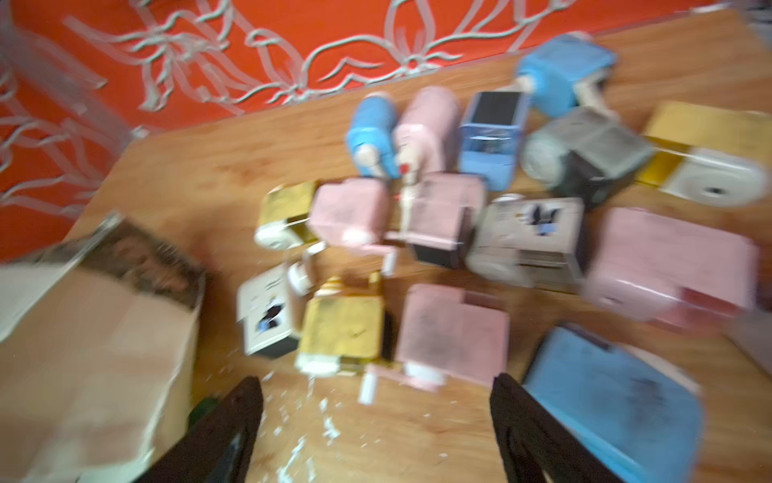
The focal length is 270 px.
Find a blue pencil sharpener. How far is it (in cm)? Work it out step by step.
Pixel: (497, 111)
Edge pixels: (461, 131), (518, 144)
Span in pixels = sqrt((518 - 461)**2 + (144 - 131)**2) = 58 px
Physical span ~ 5.5 cm
Depth = focal length * physical span / span in pixels = 270 * 5.5 / 58 = 25.6 cm
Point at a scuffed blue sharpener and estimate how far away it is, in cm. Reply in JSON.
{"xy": [569, 61], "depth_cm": 28.5}
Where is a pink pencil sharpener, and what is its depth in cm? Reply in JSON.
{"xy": [671, 274], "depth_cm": 18.2}
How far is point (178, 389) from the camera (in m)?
0.24
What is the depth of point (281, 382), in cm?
28.7
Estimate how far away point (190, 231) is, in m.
0.45
